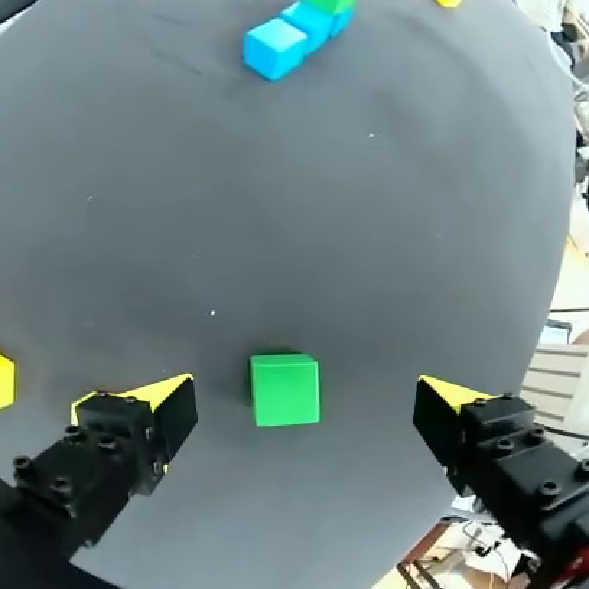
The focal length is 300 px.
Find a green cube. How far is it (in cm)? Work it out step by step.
Position in the image: (285, 378)
Edges: (251, 391), (318, 388)
Apparent span = sqrt((318 - 251)^2 + (391 - 388)^2) = 67 px
True span ≈ 3.0 cm
Depth = focal length * true span / apparent span = 300 * 3.0 / 67 = 13.4 cm
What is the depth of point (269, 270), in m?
0.165
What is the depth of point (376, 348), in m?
0.172
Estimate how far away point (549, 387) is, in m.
0.374
